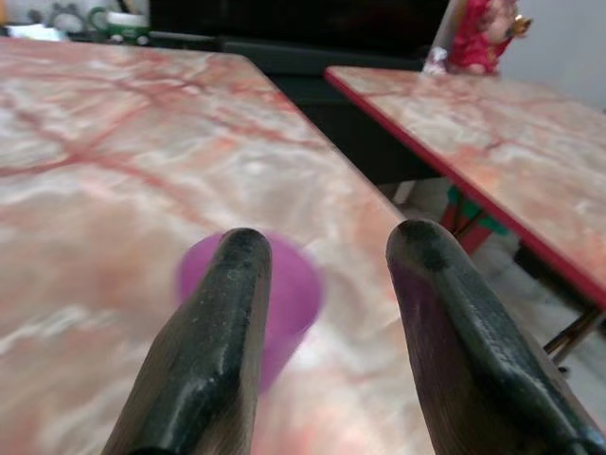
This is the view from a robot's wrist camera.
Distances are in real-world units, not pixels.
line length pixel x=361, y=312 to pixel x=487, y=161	17.9 inches
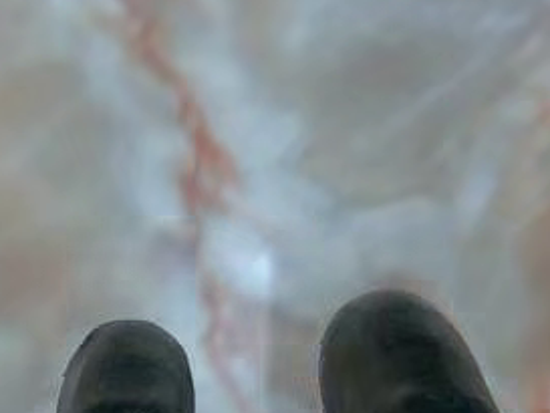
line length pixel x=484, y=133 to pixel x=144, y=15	5.5 inches
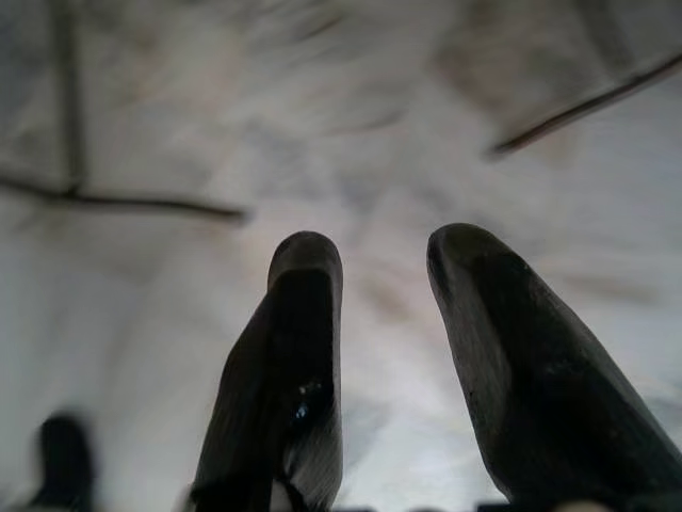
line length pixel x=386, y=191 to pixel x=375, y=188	0.8 inches
